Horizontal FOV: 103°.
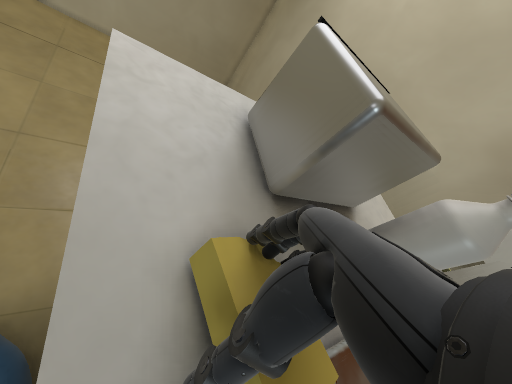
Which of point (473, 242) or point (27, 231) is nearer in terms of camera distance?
point (473, 242)

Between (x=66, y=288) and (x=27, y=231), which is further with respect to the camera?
(x=27, y=231)

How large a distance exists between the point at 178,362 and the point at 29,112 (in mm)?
1446

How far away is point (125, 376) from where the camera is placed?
12.7 centimetres

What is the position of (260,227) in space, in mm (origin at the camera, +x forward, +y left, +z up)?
(185, -4, -32)

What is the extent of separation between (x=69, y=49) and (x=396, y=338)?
6.639ft

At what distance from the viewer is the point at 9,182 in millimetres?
821

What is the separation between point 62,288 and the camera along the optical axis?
0.427ft

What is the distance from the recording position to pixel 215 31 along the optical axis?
1.745 m

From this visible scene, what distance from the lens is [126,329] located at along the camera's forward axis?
5.44 inches

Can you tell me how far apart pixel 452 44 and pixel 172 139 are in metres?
1.070

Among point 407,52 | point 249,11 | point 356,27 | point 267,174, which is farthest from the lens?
point 249,11

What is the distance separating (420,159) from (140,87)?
0.410 metres

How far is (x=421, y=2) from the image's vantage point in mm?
840

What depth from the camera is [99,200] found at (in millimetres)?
168

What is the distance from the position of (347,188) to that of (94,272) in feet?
1.114

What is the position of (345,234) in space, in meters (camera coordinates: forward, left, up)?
(0.085, -0.038, -0.018)

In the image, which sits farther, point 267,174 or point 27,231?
point 27,231

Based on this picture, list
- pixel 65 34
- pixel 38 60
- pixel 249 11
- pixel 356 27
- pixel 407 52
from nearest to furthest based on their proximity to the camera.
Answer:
pixel 407 52 < pixel 356 27 < pixel 38 60 < pixel 65 34 < pixel 249 11

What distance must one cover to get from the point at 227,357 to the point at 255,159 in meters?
0.271

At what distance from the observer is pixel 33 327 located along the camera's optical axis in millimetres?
674

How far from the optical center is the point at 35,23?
1.270 m

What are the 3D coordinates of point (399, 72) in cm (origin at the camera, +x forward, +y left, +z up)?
(87.1, -61.5, 51.2)
